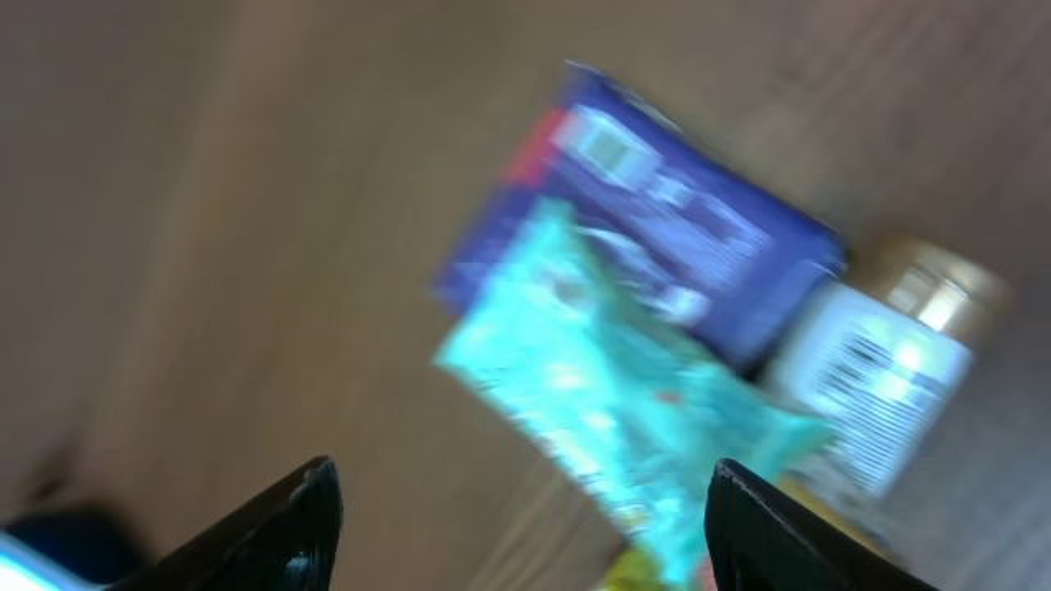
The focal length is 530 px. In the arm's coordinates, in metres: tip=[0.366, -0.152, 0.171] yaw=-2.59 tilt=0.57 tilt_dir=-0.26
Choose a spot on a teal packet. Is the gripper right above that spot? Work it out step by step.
Teal packet: at (624, 403)
Going straight down, the gripper lands at: (648, 376)
Error right in the picture ≈ -0.009 m
Error up in the picture ≈ -0.011 m
Picture right, in the arm's axes = (cos(yaw), sin(yaw)) = (cos(-2.59), sin(-2.59)) = (-0.852, -0.524)
Picture up, in the arm's axes = (-sin(yaw), cos(yaw)) = (0.524, -0.852)
Move = error right × picture right + error up × picture up = -0.009 × (-0.852, -0.524) + (-0.011) × (0.524, -0.852) = (0.002, 0.014) m
New position = tip + move = (0.366, -0.152) + (0.002, 0.014) = (0.368, -0.138) m
Distance to move = √(0.002² + 0.014²) = 0.014 m
Lined up (within 0.02 m)? 0.014 < 0.02, so yes
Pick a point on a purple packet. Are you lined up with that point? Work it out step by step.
Purple packet: at (690, 214)
Going straight down, the gripper lands at: (648, 376)
Error right in the picture ≈ 0.014 m
Error up in the picture ≈ 0.062 m
Picture right, in the arm's axes = (cos(yaw), sin(yaw)) = (cos(-2.59), sin(-2.59)) = (-0.852, -0.524)
Picture up, in the arm's axes = (-sin(yaw), cos(yaw)) = (0.524, -0.852)
Move = error right × picture right + error up × picture up = 0.014 × (-0.852, -0.524) + 0.062 × (0.524, -0.852) = (0.021, -0.060) m
New position = tip + move = (0.366, -0.152) + (0.021, -0.060) = (0.387, -0.212) m
Distance to move = √(0.021² + (-0.060)²) = 0.064 m
Lined up (within 0.02 m)? 0.064 ≥ 0.02, so no
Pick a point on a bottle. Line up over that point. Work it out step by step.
Bottle: at (869, 386)
Going straight down, the gripper lands at: (648, 376)
Error right in the picture ≈ 0.076 m
Error up in the picture ≈ -0.001 m
Picture right, in the arm's axes = (cos(yaw), sin(yaw)) = (cos(-2.59), sin(-2.59)) = (-0.852, -0.524)
Picture up, in the arm's axes = (-sin(yaw), cos(yaw)) = (0.524, -0.852)
Move = error right × picture right + error up × picture up = 0.076 × (-0.852, -0.524) + (-0.001) × (0.524, -0.852) = (-0.065, -0.039) m
New position = tip + move = (0.366, -0.152) + (-0.065, -0.039) = (0.301, -0.191) m
Distance to move = √((-0.065)² + (-0.039)²) = 0.076 m
Already lined up (within 0.02 m)? 0.076 ≥ 0.02, so no
